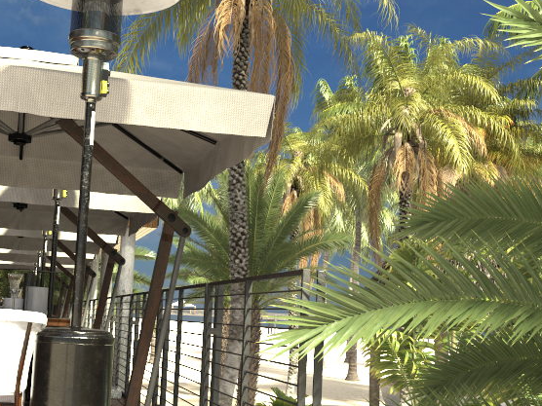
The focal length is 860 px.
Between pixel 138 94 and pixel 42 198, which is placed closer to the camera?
pixel 138 94

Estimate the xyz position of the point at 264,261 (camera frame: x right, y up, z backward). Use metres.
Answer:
(-0.15, -1.36, -20.11)

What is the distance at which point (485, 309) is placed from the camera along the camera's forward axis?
3129 millimetres

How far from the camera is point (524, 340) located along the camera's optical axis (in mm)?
4761

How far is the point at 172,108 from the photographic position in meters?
4.03

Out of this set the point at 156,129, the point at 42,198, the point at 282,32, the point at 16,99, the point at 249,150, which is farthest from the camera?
the point at 282,32

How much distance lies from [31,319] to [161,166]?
8.83 ft

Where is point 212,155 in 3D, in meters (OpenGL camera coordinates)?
(-0.38, 0.30, -5.52)

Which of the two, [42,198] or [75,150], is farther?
[42,198]

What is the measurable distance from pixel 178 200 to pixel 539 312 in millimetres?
46003

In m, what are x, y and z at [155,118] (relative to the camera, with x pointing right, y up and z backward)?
(-0.54, 0.39, -4.00)

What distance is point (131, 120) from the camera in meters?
3.96

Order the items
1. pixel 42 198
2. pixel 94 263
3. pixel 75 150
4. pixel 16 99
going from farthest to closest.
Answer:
pixel 94 263, pixel 42 198, pixel 75 150, pixel 16 99

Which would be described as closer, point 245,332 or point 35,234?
point 245,332

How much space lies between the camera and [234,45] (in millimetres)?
17986

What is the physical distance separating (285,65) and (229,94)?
14.8 m

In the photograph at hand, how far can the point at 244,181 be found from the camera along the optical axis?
1883 centimetres

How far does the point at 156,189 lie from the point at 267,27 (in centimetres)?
1239

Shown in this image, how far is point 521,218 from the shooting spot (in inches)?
171

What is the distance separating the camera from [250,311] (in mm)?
4018

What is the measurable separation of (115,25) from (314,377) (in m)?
1.66

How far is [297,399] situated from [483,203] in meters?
1.74

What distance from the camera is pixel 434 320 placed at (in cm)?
308
